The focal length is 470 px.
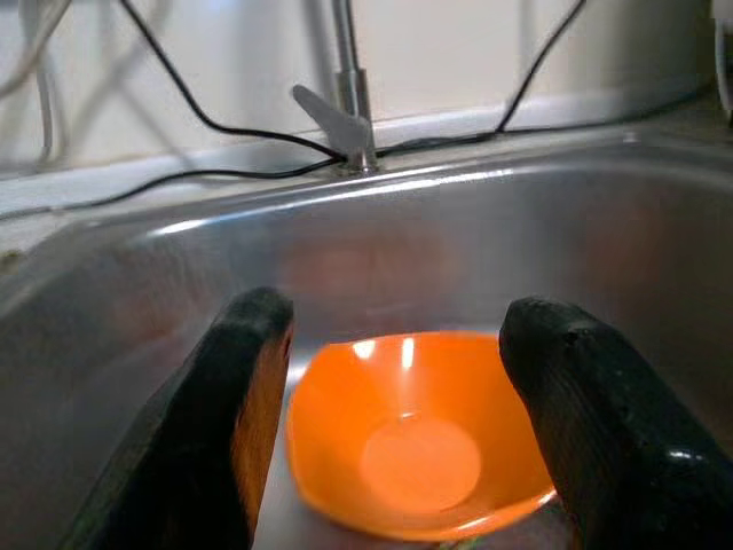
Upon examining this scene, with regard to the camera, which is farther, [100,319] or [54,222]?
[54,222]

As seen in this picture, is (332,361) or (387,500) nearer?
(387,500)

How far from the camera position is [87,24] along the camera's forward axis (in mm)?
403

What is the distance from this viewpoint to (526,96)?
18.86 inches

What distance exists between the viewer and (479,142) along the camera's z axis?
47.6cm

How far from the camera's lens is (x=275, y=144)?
1.518 ft

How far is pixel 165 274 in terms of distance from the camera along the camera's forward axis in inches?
14.41

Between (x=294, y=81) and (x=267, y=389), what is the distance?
0.428 meters

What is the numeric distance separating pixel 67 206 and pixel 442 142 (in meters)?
0.376

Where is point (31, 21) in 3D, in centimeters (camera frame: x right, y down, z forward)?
(-28.8, -21.1, 39.2)

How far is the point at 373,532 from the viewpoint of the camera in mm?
252

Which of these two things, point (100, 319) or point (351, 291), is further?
point (351, 291)

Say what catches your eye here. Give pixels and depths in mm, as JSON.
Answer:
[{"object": "tap", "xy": [345, 103], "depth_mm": 401}, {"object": "orange bowl", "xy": [418, 440], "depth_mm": 352}]

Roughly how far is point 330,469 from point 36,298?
8.67 inches

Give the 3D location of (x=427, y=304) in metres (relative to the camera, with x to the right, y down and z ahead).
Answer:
(0.058, 0.035, 0.433)

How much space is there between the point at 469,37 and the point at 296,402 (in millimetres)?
380

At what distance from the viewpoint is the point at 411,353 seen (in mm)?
388

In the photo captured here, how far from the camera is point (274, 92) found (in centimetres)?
45.2
